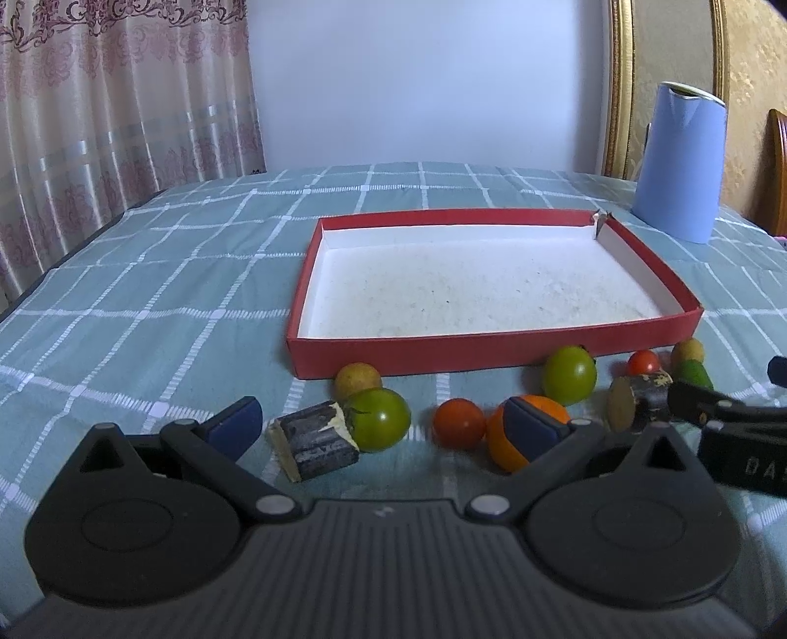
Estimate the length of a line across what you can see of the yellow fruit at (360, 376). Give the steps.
True span ≈ 2.5 cm
Opposite edges: (334, 386), (377, 371)
Span in the image = √((377 - 334)² + (386 - 371)²) = 46 px
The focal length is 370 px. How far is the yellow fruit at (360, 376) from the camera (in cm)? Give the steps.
Distance from the camera = focal length × true span / span in the image = 370 × 2.5 / 46 = 20.1 cm
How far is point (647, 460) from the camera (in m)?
0.067
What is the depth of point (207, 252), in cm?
38.0
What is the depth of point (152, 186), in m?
0.854
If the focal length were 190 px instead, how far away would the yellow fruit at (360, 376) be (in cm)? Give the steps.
Distance from the camera = focal length × true span / span in the image = 190 × 2.5 / 46 = 10.3 cm
